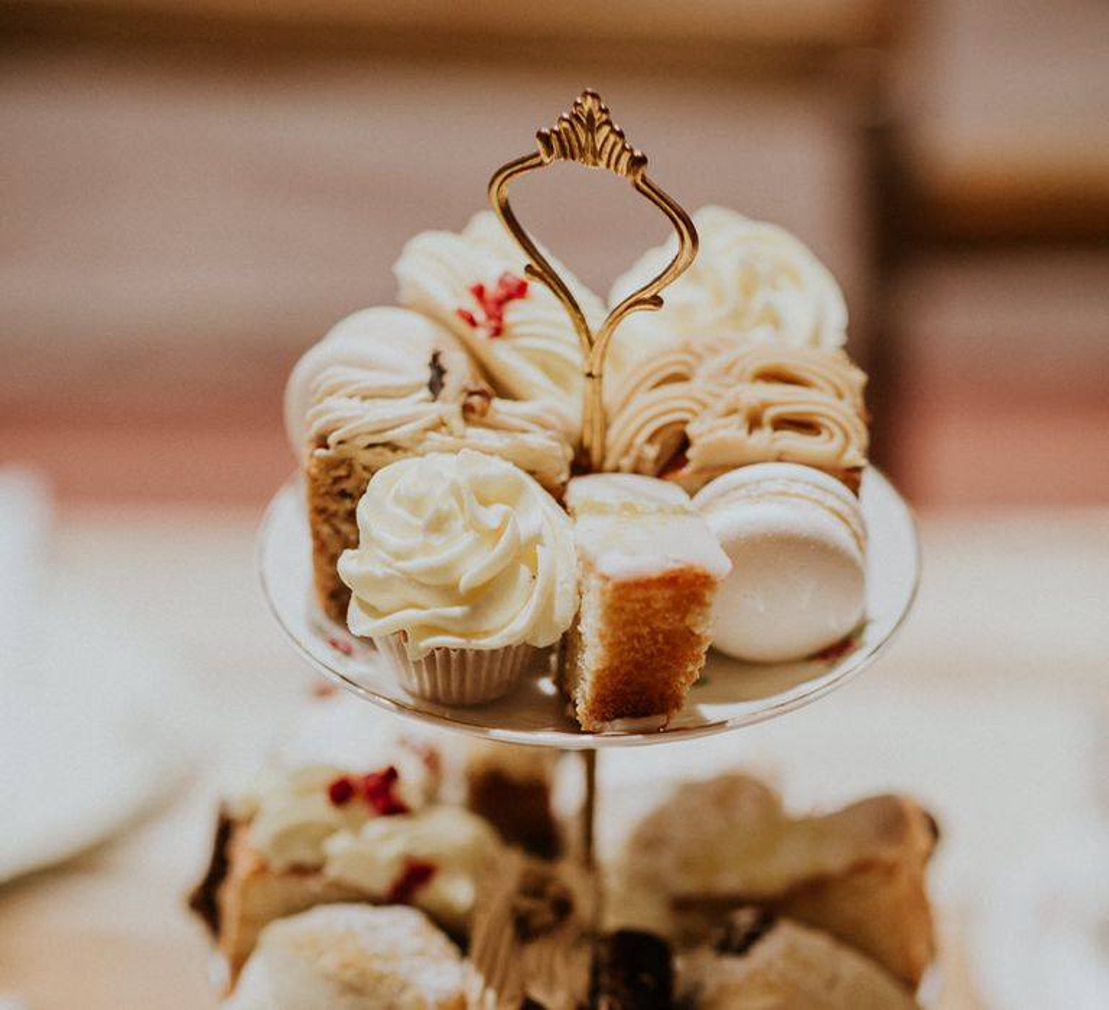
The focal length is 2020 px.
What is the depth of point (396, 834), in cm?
51.9
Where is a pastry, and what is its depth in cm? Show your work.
Location: (787, 869)
Edge pixels: (628, 846), (926, 889)
Span in pixels = √((926 − 628)² + (889 − 846)²) = 301 px
Physical span ≈ 8.0 cm
Distance = focal length × physical span ÷ span in pixels = 2020 × 8.0 ÷ 301 = 53.7 cm
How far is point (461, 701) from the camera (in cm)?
44.7
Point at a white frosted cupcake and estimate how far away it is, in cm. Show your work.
Location: (461, 574)
Edge pixels: (446, 453), (472, 701)
Span in pixels = √((472 − 446)² + (701 − 453)²) = 249 px
Physical span ≈ 5.4 cm
Distance = focal length × physical span ÷ span in pixels = 2020 × 5.4 ÷ 249 = 43.8 cm
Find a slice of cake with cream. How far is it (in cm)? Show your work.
Location: (637, 600)
Edge pixels: (625, 727), (643, 476)
Span in pixels = √((643 − 625)² + (727 − 476)²) = 252 px
Physical span ≈ 5.4 cm
Distance = focal length × physical span ÷ span in pixels = 2020 × 5.4 ÷ 252 = 43.3 cm
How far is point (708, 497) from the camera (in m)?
0.464
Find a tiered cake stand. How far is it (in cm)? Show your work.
Location: (540, 691)
Edge pixels: (581, 97), (586, 853)
Span in pixels = √((586 − 581)² + (853 − 97)²) = 756 px
Physical span ≈ 17.1 cm
Distance = focal length × physical span ÷ span in pixels = 2020 × 17.1 ÷ 756 = 45.7 cm
